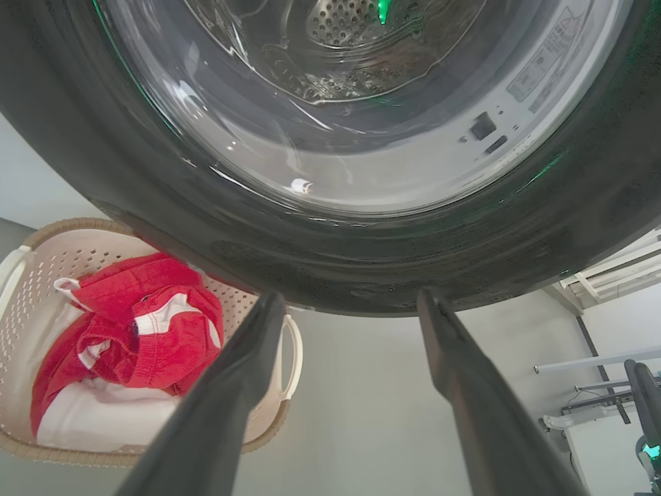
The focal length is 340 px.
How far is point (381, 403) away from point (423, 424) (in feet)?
0.486

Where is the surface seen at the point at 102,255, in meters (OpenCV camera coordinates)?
(-0.259, 0.009, 0.404)

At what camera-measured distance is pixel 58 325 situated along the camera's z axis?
0.408 metres

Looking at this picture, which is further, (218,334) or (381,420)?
(381,420)

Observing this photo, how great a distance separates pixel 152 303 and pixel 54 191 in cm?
16.5

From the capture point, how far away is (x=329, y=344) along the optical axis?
2.338 feet

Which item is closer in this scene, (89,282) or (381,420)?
(89,282)

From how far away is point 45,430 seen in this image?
32.4 centimetres

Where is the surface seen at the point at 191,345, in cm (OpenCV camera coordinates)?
(-14.4, 10.2, 37.0)

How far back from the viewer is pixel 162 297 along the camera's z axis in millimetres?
390

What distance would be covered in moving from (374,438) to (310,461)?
0.160 meters

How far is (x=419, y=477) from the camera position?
0.709m

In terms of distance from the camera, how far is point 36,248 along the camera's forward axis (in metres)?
0.343

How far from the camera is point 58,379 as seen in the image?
1.222 ft

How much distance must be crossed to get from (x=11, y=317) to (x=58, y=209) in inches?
5.59

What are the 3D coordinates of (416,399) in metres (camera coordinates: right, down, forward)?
(0.207, 0.366, 0.815)

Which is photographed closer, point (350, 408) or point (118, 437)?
point (118, 437)

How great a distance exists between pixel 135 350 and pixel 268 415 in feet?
0.531

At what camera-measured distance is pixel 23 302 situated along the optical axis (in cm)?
34.3

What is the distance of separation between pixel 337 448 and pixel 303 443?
0.076 metres

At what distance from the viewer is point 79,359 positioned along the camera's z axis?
1.274ft
